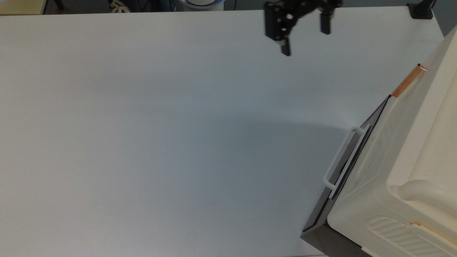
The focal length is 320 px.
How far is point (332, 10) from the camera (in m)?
0.57
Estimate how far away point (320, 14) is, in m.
0.59
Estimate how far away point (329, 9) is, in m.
0.57
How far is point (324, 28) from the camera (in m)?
0.60
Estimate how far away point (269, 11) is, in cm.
52.3
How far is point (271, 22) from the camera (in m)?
0.53
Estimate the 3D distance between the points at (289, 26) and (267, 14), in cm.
4.4
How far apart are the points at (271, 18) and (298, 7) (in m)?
0.05
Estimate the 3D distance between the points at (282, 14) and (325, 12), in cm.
8.7
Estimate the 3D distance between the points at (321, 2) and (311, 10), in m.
0.02
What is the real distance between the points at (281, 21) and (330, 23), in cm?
10.8
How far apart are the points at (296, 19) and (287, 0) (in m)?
0.04
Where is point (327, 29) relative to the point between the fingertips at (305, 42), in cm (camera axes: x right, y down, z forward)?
4.0, -2.3, -0.5
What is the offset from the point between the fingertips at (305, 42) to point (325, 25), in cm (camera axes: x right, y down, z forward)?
3.6, -3.0, -0.4
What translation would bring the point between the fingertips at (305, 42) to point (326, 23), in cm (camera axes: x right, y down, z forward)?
3.5, -3.2, -1.0
